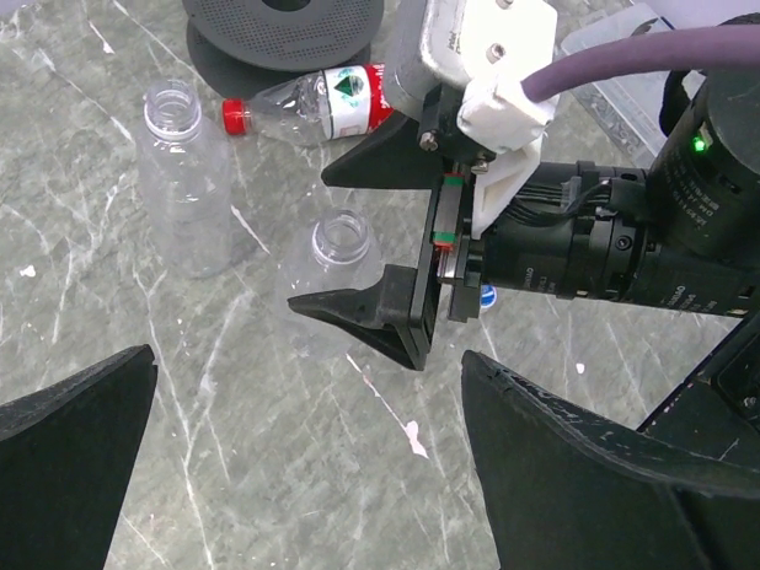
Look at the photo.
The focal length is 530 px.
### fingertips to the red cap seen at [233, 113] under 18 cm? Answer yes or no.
no

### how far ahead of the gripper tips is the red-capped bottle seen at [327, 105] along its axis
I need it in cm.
37.5 cm

